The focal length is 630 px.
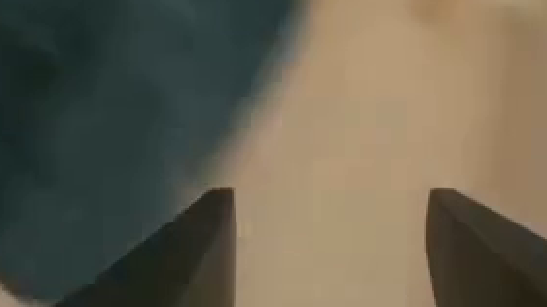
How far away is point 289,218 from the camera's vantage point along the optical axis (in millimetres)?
269

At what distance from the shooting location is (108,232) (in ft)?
0.82

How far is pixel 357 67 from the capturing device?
292 mm

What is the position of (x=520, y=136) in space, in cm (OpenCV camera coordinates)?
(11.8, -0.8, 29.8)

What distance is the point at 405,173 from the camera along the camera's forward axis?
0.929 ft

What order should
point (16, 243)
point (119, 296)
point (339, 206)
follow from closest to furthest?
1. point (119, 296)
2. point (16, 243)
3. point (339, 206)

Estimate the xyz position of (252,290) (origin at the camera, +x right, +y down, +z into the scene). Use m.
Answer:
(-0.009, 0.055, 0.259)

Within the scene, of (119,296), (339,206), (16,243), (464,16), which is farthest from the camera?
(464,16)

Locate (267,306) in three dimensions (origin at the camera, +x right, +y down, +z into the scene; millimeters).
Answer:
(-2, 61, 259)

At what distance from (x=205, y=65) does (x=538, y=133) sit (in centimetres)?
16.1

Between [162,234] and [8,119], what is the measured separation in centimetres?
18.5

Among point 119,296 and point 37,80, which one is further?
point 37,80

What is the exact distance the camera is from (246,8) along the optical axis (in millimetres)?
280

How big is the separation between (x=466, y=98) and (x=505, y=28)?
0.05 m

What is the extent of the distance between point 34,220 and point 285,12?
14.1cm

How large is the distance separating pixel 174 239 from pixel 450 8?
260 millimetres

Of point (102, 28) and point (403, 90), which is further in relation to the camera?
point (403, 90)

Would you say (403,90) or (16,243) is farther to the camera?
(403,90)

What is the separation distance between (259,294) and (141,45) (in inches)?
4.45

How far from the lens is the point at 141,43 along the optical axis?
0.26 metres

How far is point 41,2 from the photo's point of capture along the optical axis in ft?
0.83

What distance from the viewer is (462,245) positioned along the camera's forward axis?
90 mm

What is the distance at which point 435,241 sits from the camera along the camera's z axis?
0.330ft
